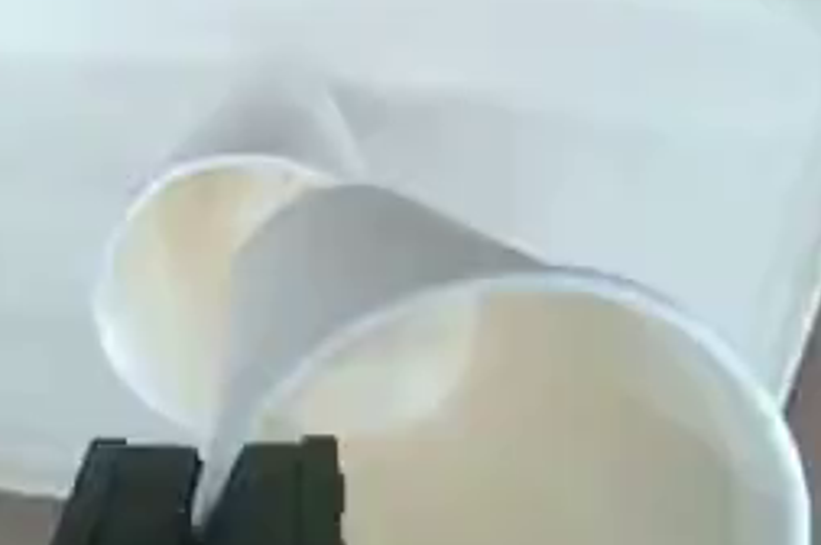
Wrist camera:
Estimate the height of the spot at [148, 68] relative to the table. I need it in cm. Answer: 0.0
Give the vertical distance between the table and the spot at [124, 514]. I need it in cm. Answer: 27.3
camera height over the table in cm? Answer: 37.7
